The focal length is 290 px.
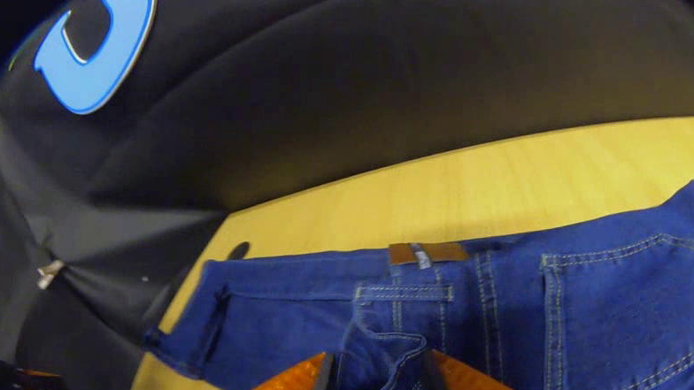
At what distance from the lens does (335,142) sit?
0.349m

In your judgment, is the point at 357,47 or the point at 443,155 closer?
the point at 357,47

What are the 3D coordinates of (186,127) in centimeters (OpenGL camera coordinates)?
(-21.3, 10.9, -32.6)

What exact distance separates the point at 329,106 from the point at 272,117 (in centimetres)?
7.0

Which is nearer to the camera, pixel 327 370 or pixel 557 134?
pixel 327 370

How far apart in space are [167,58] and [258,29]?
0.394 feet

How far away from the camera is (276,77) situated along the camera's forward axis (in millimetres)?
278

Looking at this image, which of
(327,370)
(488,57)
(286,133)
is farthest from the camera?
(286,133)

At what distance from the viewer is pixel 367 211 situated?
1.082 ft

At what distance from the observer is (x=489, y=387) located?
0.078m

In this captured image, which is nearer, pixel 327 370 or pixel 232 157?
pixel 327 370

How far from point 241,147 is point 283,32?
182 mm

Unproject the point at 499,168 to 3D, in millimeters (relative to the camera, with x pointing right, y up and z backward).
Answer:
(168, 39, -282)

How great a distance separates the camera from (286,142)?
35.0cm

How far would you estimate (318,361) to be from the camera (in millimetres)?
121

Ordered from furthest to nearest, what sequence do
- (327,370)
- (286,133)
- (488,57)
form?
(286,133) > (488,57) > (327,370)

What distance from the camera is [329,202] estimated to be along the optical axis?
1.241 feet

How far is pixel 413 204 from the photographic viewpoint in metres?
0.302

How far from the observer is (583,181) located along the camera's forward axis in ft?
0.697

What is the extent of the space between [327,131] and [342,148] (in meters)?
0.033

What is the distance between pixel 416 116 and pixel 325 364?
288mm

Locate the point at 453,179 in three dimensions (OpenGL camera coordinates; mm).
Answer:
(119, 23, -302)

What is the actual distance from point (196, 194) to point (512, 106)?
484mm
